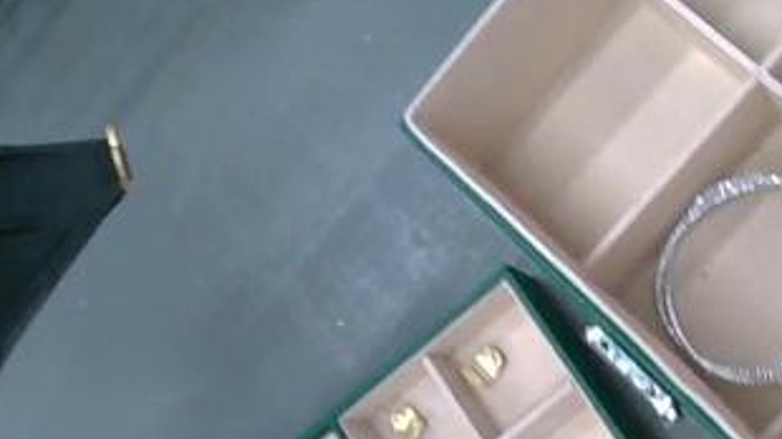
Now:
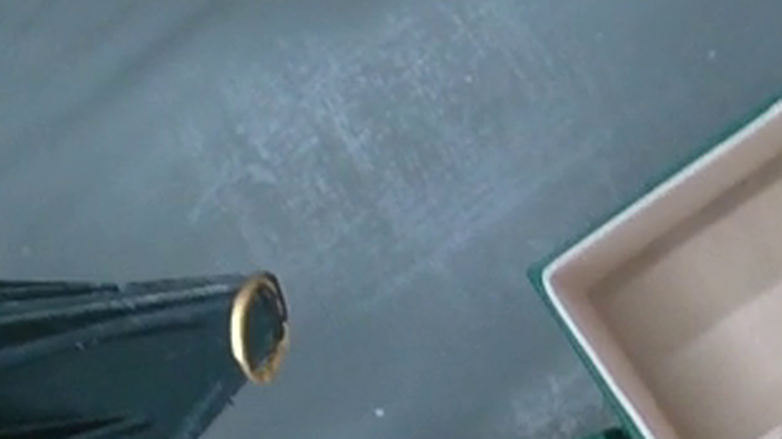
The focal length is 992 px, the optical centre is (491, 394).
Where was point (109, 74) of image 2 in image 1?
[103, 120]
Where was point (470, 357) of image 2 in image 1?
[405, 254]
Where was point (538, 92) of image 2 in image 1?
[423, 28]
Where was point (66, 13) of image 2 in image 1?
[68, 85]
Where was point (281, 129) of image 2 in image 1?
[234, 120]
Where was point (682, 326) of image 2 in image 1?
[565, 171]
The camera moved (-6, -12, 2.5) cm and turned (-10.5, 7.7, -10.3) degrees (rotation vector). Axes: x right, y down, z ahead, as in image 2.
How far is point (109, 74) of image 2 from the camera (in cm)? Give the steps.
Match in image 1: (103, 120)
Lens distortion: small
Without the rotation = (103, 120) rotated by (10.5, -7.7, 10.3) degrees = (-17, -204)
Disparity in y = -204 - 74 = -278 px
Pixels from centre = -204 - 394 = -598 px
Depth = (focal length * move down - pixels from centre * move ahead) / disparity = (992 * (-12) - (-598) * 2.5) / (-278) = (-11904 - (-1495)) / (-278) = -10409 / (-278) = 37.4 cm
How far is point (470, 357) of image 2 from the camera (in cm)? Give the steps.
Match in image 1: (405, 254)
Lens distortion: small
Without the rotation = (405, 254) rotated by (10.5, -7.7, 10.3) degrees = (307, 31)
Disparity in y = 31 - 357 = -326 px
Pixels from centre = 31 - 394 = -363 px
Depth = (focal length * move down - pixels from centre * move ahead) / disparity = (992 * (-12) - (-363) * 2.5) / (-326) = (-11904 - (-907.5)) / (-326) = -10996.5 / (-326) = 33.7 cm
